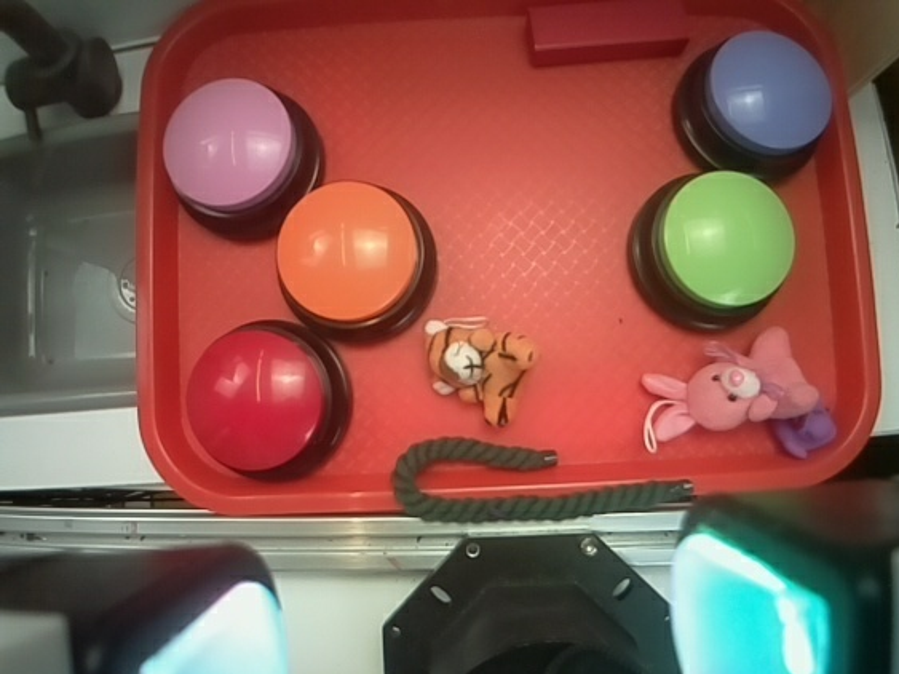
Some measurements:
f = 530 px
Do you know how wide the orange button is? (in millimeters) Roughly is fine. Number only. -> 79
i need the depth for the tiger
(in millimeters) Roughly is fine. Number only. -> 265
